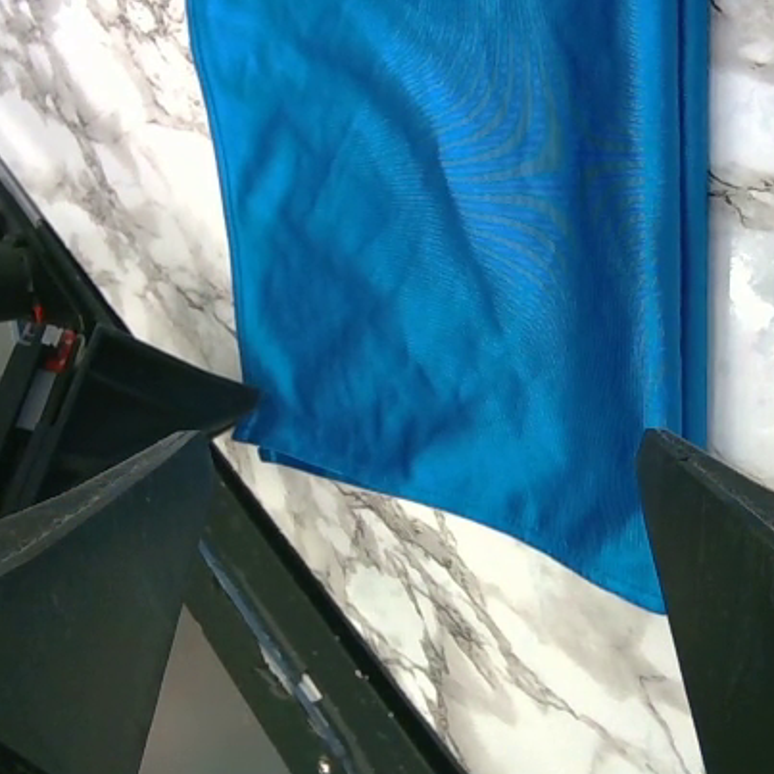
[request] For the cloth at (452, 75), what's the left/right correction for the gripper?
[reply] 0.8 cm right, roughly.
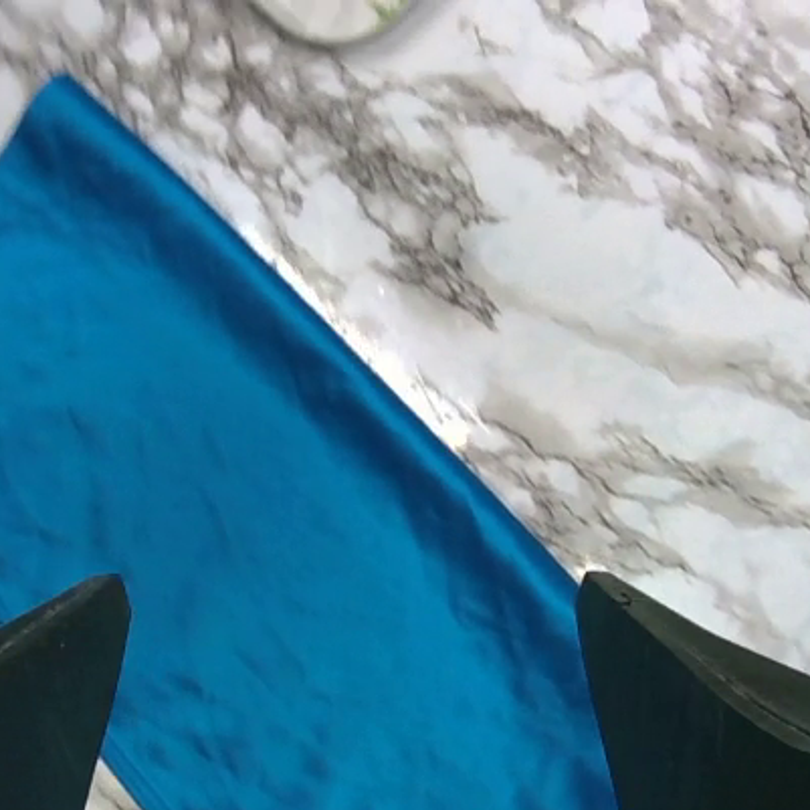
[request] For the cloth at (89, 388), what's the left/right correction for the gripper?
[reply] 15.0 cm left, roughly.
